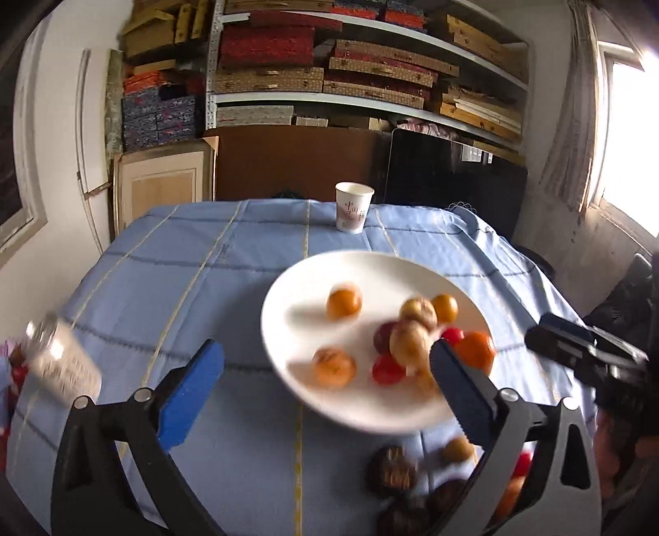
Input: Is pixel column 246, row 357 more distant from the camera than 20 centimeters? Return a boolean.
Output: True
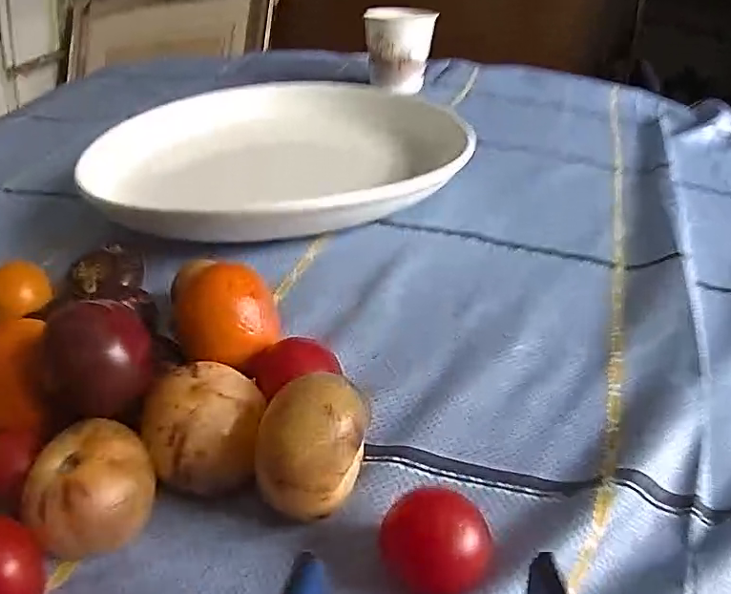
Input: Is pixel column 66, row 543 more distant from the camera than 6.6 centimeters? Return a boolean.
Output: True
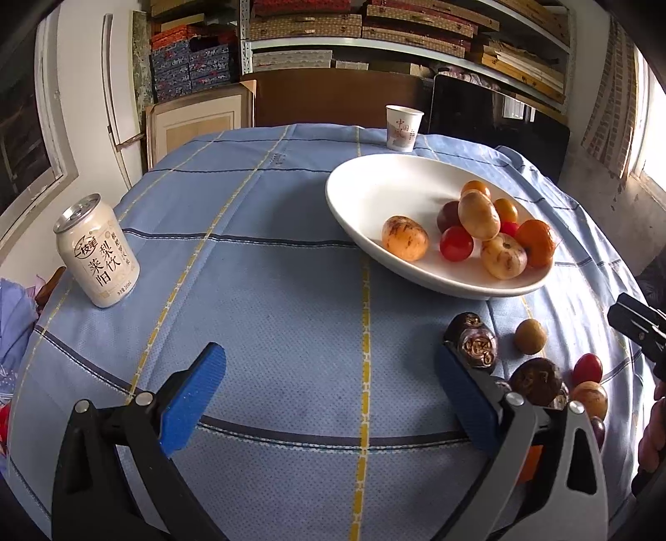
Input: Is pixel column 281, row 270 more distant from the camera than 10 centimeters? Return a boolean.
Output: True
